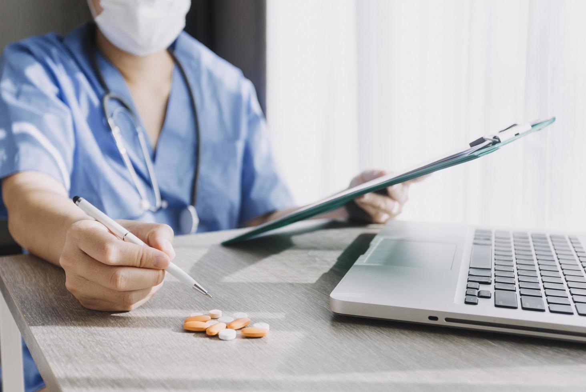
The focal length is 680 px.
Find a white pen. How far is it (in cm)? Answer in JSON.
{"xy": [133, 239], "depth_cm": 57.0}
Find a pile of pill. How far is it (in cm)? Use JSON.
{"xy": [224, 325], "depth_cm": 53.2}
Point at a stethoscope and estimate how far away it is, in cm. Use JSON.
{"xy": [145, 204], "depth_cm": 98.0}
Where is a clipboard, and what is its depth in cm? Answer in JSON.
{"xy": [395, 178], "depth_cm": 58.6}
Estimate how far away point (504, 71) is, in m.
0.961
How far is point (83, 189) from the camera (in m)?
0.962
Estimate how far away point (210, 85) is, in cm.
112.3
